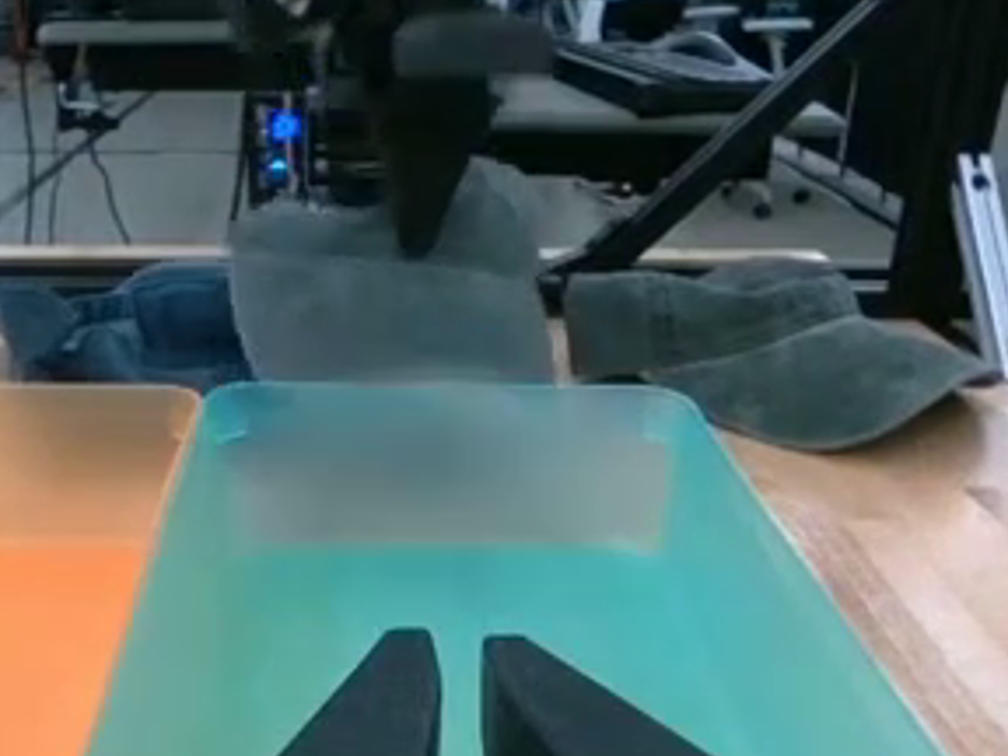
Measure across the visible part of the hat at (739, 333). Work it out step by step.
Real span ≈ 20.3 cm
Edges: (579, 277), (933, 401)
Apparent span = √((933 - 579)² + (401 - 277)²) = 375 px
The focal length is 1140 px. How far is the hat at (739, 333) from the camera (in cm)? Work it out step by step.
Depth = focal length · real span / apparent span = 1140 · 20.3 / 375 = 61.7 cm
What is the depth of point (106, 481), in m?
0.46
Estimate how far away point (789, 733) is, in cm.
32.6
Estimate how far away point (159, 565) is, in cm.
32.7
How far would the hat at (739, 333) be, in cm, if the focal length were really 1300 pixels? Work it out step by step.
Depth = focal length · real span / apparent span = 1300 · 20.3 / 375 = 70.4 cm
